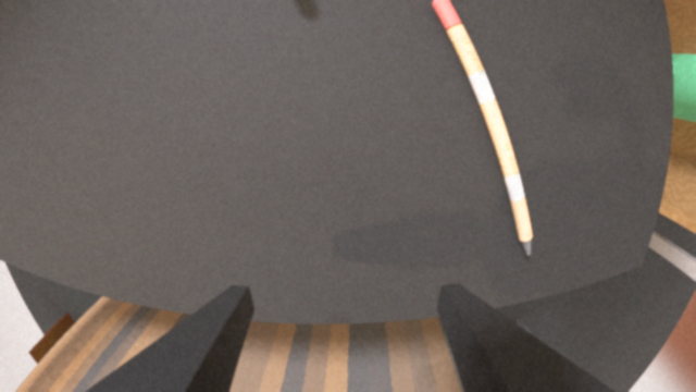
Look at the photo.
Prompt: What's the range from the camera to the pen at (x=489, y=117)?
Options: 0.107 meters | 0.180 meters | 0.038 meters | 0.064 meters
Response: 0.107 meters

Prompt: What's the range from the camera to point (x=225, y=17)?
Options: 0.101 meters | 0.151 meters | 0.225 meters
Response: 0.101 meters

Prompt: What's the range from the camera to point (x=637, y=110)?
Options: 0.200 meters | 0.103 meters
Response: 0.103 meters

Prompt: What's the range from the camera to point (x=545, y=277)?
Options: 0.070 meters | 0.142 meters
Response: 0.142 meters

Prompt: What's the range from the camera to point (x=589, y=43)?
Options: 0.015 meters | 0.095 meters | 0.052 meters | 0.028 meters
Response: 0.095 meters

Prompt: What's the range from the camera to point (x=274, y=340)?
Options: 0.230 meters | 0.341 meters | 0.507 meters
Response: 0.507 meters

